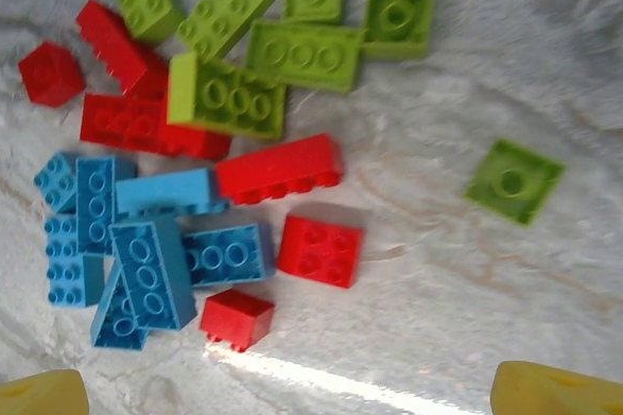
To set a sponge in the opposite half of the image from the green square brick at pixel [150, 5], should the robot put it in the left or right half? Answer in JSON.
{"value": "right"}
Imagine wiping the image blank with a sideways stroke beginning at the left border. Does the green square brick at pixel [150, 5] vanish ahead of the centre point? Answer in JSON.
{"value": "yes"}
